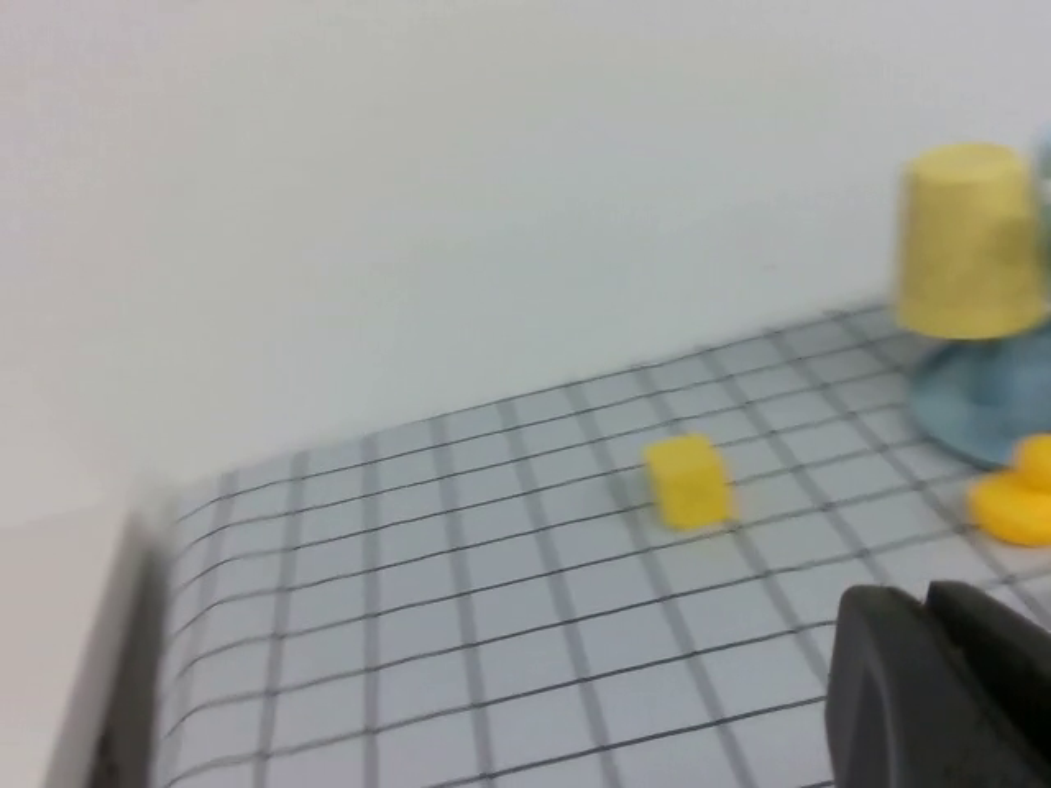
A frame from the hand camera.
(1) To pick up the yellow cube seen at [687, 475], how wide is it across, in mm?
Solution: 37 millimeters
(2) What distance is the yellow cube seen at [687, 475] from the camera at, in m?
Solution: 0.504 meters
